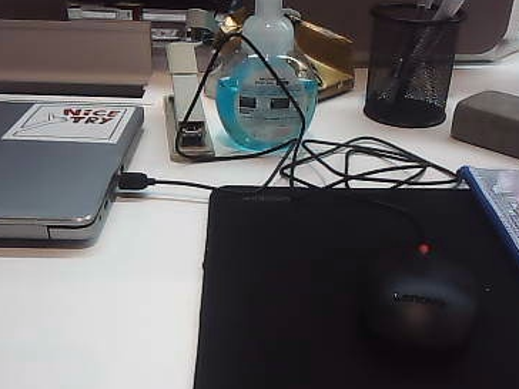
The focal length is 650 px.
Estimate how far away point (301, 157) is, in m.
0.570
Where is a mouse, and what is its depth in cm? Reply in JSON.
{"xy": [418, 297], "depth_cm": 33.5}
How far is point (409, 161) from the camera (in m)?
0.570
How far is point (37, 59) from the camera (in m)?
0.735
